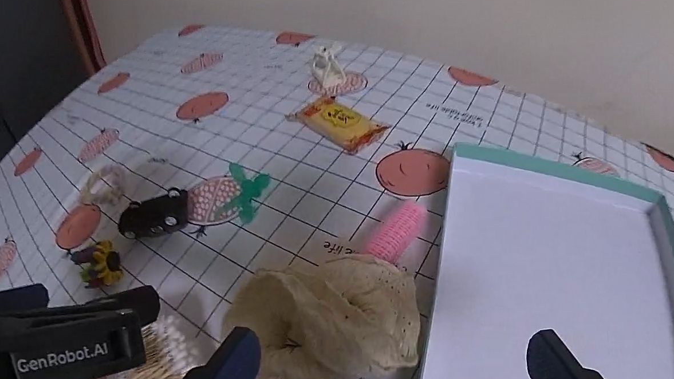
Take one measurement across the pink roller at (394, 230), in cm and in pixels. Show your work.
Real span ≈ 2.6 cm
Opposite edges: (382, 221), (410, 243)
Apparent span = sqrt((410 - 382)^2 + (243 - 221)^2) = 36 px
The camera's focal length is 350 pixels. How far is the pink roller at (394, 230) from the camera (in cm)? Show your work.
Depth = focal length * real span / apparent span = 350 * 2.6 / 36 = 25.3 cm
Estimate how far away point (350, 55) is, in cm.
46.2
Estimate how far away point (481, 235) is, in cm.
27.6
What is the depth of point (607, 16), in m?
0.335
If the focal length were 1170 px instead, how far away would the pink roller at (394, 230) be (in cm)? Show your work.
Depth = focal length * real span / apparent span = 1170 * 2.6 / 36 = 84.5 cm
